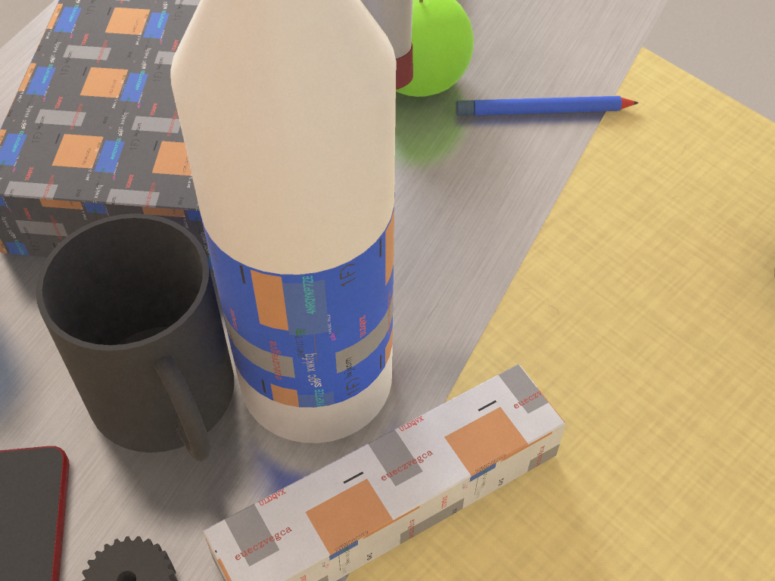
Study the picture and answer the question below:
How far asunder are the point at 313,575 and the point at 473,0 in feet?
1.58

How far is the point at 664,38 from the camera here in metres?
2.18

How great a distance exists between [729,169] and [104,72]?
1.374 feet

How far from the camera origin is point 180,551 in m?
0.52

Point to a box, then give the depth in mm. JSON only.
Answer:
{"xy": [391, 486], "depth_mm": 497}

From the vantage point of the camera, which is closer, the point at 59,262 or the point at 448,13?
the point at 59,262

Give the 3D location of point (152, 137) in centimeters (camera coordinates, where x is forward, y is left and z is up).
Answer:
(61.1, 14.3, 9.4)

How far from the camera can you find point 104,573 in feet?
1.62

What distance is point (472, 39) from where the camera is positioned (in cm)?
68.9

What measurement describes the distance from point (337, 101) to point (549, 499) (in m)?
0.27

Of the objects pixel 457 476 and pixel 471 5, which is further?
pixel 471 5

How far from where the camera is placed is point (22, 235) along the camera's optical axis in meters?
0.61

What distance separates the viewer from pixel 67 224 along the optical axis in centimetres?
59.9

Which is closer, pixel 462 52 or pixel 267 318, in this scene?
pixel 267 318

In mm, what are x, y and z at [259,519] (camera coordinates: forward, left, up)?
(487, 62, -111)

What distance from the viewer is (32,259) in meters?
0.63

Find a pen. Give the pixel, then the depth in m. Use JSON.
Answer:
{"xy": [542, 105], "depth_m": 0.698}

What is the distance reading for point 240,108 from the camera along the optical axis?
0.36m

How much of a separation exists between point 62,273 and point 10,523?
132 millimetres
